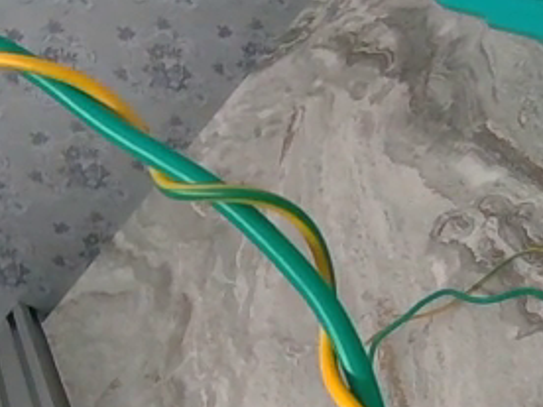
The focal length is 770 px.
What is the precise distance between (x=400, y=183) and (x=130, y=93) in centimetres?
32.8

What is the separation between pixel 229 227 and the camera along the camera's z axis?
0.569m

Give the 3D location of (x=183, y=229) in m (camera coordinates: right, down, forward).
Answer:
(-0.065, 0.021, 0.612)

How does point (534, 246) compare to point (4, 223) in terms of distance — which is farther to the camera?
point (4, 223)

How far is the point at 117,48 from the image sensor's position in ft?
2.280

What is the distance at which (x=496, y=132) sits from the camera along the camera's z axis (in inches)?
16.94

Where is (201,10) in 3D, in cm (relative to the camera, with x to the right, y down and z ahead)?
(-5.7, -16.7, 71.0)

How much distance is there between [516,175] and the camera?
1.318 feet

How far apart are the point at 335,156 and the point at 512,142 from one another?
0.463ft

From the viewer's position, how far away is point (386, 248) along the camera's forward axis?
443mm

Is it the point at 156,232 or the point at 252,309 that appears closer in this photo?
the point at 252,309

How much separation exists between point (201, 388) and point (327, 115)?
0.210 metres

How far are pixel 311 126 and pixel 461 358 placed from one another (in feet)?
0.814

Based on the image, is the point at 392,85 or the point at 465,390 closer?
the point at 465,390

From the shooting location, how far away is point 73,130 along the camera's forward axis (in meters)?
0.707

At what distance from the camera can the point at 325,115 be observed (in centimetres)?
56.1

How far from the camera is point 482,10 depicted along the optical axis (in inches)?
12.75

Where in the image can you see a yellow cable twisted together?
[128,113]
